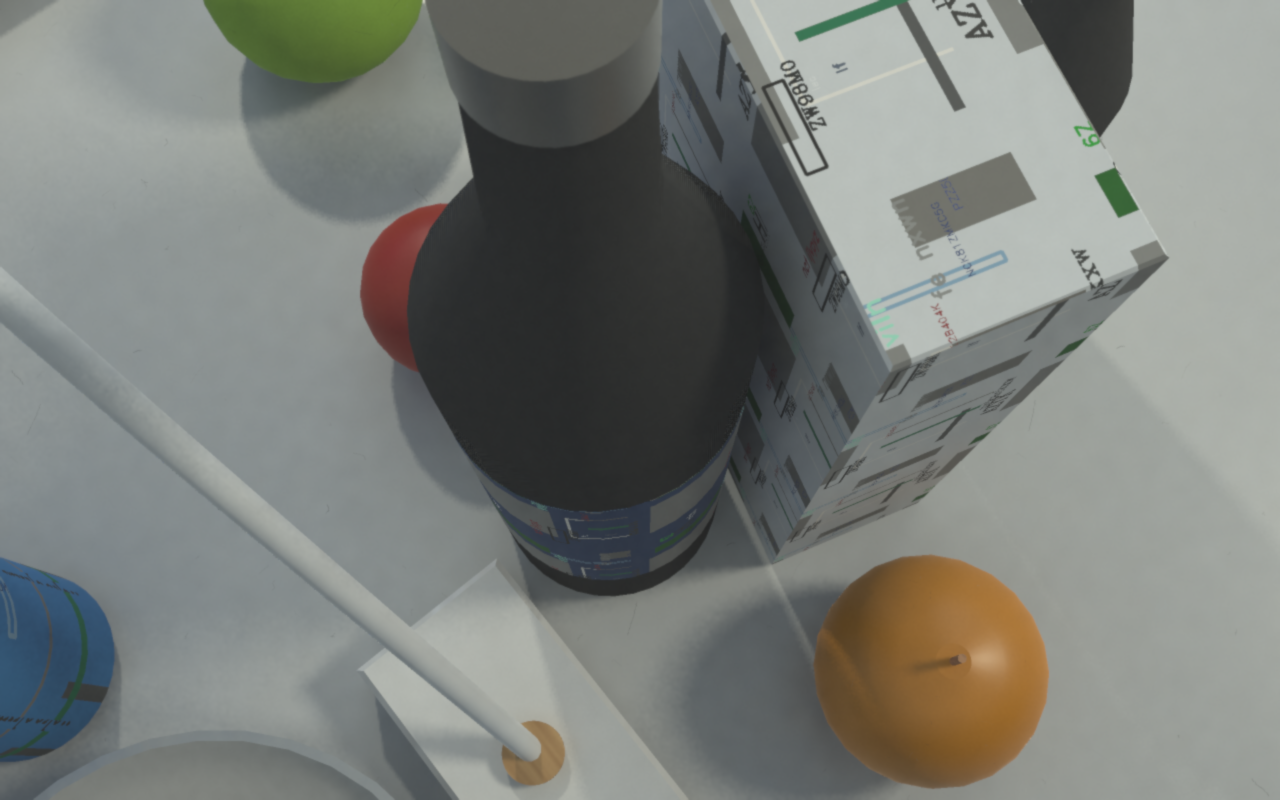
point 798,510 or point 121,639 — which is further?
point 121,639

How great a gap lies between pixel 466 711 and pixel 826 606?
0.459 ft

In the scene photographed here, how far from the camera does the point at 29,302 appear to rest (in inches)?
9.75

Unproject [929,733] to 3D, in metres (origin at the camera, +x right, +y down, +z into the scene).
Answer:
(0.084, 0.096, 0.362)

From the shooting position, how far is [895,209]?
232 mm

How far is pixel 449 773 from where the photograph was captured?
394 mm

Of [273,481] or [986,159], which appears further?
[273,481]

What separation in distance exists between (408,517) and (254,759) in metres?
0.097

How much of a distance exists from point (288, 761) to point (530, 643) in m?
0.082

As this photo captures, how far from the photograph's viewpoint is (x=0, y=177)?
1.576ft

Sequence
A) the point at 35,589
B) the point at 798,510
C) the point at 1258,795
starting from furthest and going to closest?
the point at 1258,795 > the point at 35,589 > the point at 798,510

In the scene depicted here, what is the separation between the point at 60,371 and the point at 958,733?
256 millimetres

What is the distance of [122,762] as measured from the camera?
1.227 feet

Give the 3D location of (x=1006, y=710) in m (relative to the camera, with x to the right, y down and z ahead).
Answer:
(0.106, 0.090, 0.364)

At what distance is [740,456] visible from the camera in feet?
1.348

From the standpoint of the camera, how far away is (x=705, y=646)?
429 mm

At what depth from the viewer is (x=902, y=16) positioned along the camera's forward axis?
0.243m
